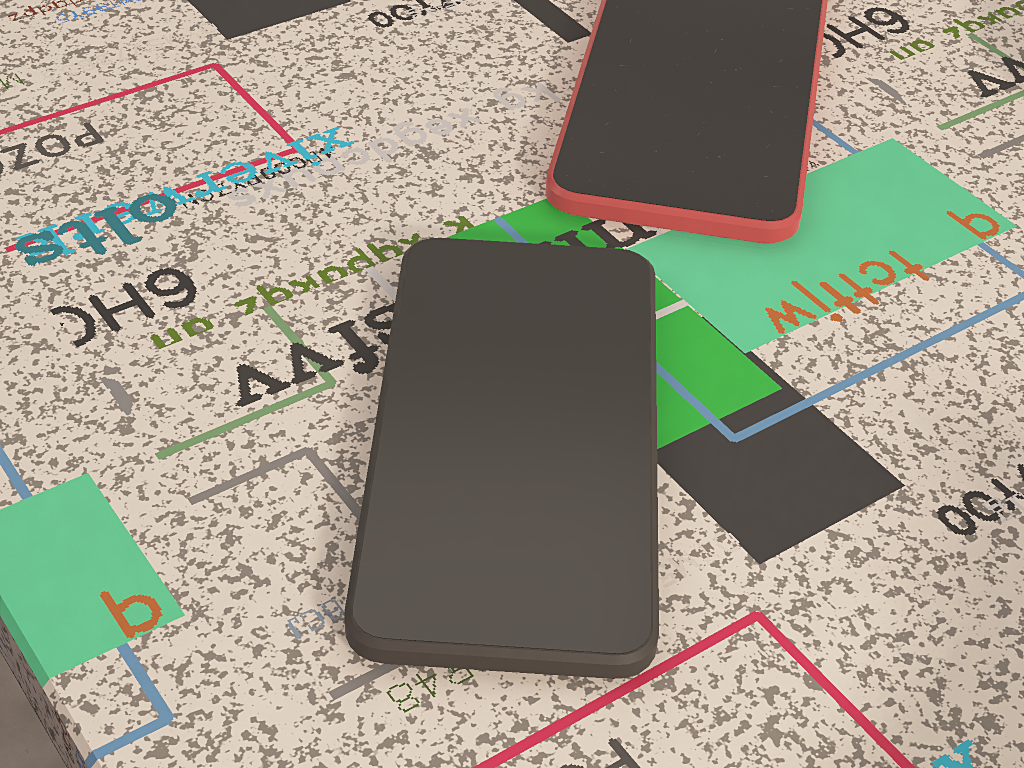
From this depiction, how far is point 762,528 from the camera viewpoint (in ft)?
1.360

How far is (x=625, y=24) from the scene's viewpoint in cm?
56.9

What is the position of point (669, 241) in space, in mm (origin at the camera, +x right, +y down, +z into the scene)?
(47, -42, 497)

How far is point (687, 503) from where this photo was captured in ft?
1.377

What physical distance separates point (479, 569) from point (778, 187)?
0.176m

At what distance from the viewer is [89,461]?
42.3cm

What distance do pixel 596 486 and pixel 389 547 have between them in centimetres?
5.4

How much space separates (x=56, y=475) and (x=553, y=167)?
17.8cm

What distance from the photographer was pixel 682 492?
1.386 feet

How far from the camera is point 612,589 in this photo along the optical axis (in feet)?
1.273

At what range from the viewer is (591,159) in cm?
51.1

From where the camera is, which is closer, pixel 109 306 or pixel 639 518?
pixel 639 518

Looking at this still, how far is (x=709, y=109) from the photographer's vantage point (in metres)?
0.533

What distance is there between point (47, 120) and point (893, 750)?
32.6 centimetres

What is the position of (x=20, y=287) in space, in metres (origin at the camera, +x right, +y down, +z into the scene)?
(-0.138, -0.027, 0.471)

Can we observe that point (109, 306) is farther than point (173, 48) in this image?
No

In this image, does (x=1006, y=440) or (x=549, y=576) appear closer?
(x=549, y=576)
